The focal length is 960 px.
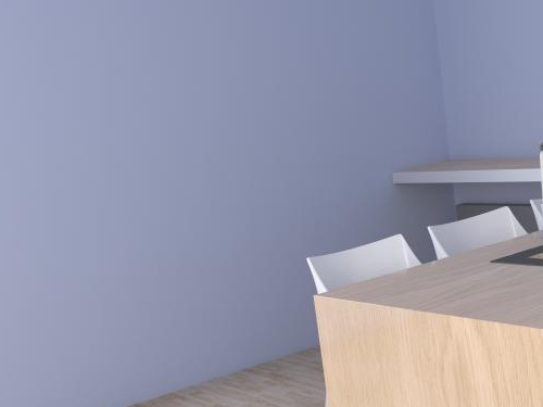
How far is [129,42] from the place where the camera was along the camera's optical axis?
15.0 ft

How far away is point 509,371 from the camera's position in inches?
94.8

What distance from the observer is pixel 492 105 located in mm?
5412

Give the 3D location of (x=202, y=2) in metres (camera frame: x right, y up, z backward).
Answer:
(-0.34, 0.98, -4.78)

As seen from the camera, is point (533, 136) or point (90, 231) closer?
point (90, 231)

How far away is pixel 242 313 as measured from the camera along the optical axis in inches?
194

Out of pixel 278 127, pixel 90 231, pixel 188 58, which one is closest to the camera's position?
pixel 90 231

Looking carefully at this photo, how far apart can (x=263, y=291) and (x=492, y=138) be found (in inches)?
62.3

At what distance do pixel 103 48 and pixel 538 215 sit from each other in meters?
2.08

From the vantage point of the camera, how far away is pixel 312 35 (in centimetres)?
516

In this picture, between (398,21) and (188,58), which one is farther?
(398,21)

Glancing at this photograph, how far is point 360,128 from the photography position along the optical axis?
535cm

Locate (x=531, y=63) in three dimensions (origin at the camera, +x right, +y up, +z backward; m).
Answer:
(1.36, 0.73, -5.14)

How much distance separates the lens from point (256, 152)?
4.97 meters

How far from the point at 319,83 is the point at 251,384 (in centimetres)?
166

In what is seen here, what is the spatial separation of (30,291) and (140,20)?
1.37 metres

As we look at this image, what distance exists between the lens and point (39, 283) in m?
4.31

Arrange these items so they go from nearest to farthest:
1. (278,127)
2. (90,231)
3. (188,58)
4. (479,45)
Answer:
1. (90,231)
2. (188,58)
3. (278,127)
4. (479,45)

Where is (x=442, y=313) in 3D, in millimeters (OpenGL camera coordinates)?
(461, -296, -2591)

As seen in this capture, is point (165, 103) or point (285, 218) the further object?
point (285, 218)

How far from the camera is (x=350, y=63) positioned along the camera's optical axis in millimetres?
5308

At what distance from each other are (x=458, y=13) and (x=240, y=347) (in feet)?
7.37

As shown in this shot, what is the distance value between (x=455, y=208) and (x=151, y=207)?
2.03 m
